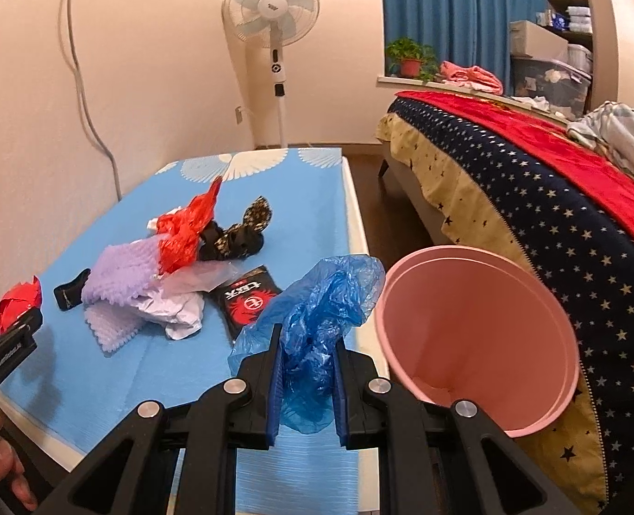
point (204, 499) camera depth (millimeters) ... 37
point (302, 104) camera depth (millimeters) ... 1457
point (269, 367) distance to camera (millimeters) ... 86
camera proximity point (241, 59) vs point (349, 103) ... point (241, 59)
